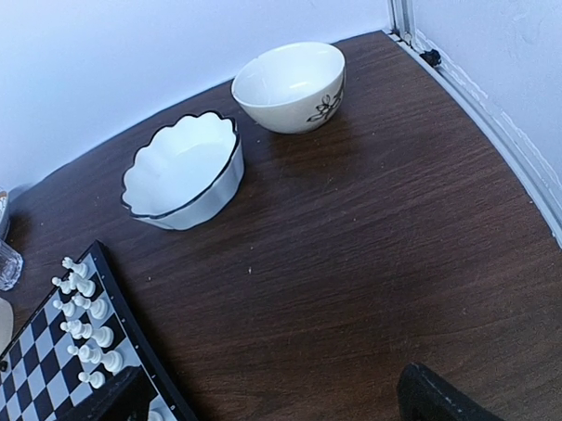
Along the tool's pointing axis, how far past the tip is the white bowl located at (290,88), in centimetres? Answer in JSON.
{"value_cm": 30.6}
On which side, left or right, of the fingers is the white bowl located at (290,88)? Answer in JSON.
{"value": "right"}
